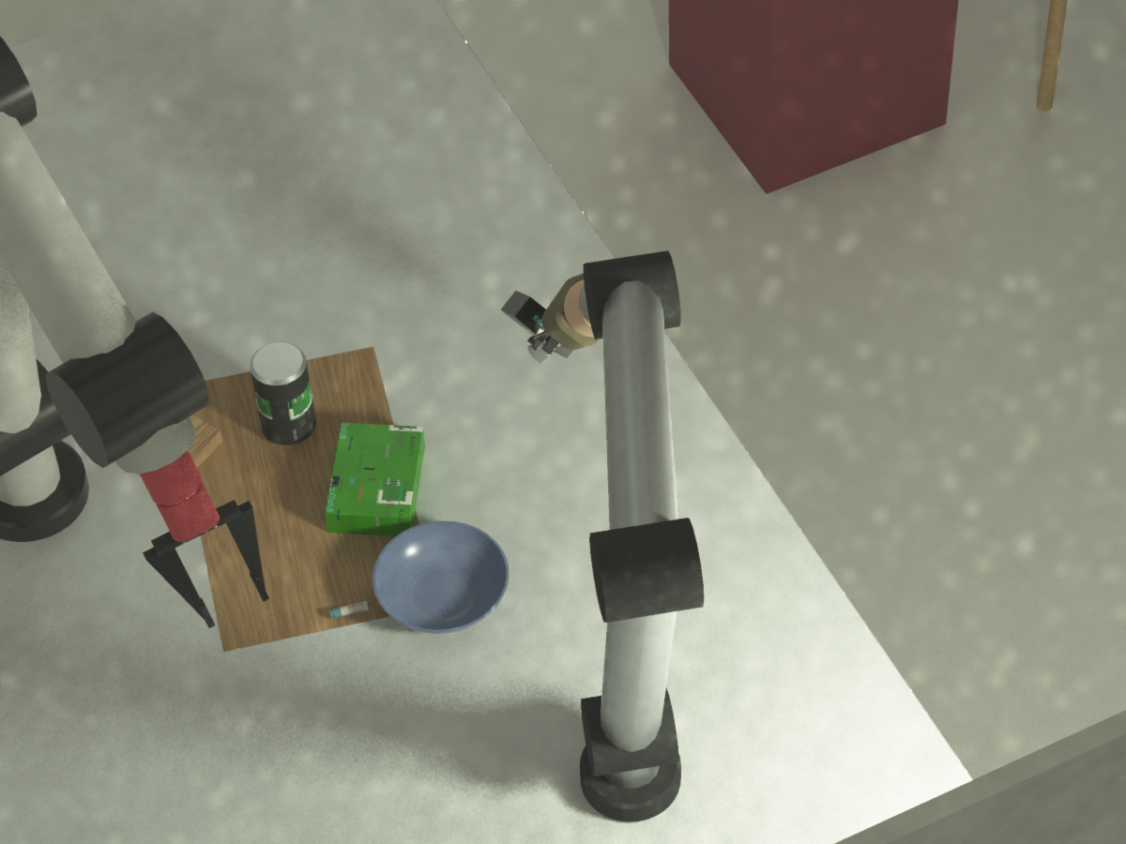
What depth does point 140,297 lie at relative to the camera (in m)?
3.545

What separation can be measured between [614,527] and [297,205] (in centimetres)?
115.8

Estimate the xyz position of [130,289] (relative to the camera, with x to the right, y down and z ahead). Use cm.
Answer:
(-54.2, -16.6, 355.4)

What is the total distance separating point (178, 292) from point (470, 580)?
591 mm

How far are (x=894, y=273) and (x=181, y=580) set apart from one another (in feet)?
6.921

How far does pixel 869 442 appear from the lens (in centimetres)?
443.5

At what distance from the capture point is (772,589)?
3.234 meters

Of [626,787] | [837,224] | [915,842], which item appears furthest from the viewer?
[837,224]

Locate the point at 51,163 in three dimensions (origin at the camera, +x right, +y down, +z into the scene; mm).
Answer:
(-667, -337, 3697)

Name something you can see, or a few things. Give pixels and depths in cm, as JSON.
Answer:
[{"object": "battery", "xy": [349, 610], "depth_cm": 322.3}, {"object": "bowl", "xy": [440, 577], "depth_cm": 325.4}]

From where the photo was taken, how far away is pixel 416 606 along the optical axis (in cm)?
323.0

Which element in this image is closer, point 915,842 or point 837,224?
point 915,842

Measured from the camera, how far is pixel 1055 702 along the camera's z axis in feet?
13.524

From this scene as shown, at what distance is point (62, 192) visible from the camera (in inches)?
144.21

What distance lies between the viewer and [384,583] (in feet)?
10.591

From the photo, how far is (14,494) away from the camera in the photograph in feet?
10.774

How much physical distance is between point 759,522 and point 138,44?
3.780 feet

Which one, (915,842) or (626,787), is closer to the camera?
(915,842)
